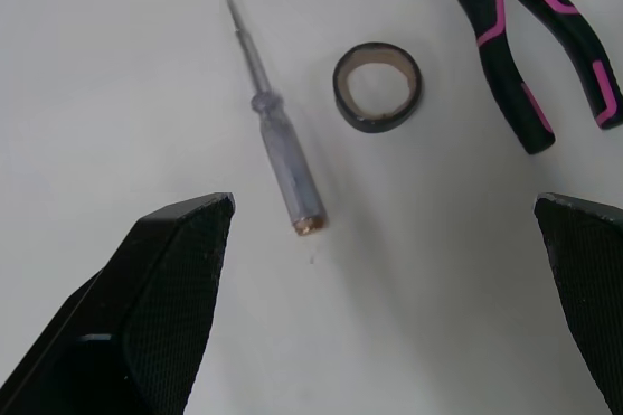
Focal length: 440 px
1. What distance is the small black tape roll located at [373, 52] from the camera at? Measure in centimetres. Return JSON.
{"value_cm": 21.1}
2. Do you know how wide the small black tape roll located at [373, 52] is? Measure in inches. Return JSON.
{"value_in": 1.6}
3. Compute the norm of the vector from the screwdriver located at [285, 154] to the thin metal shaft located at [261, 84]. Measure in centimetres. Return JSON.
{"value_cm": 3.9}
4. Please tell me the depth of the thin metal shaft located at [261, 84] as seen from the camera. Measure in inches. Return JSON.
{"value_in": 8.2}
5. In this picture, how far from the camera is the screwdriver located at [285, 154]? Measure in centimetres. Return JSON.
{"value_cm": 19.7}
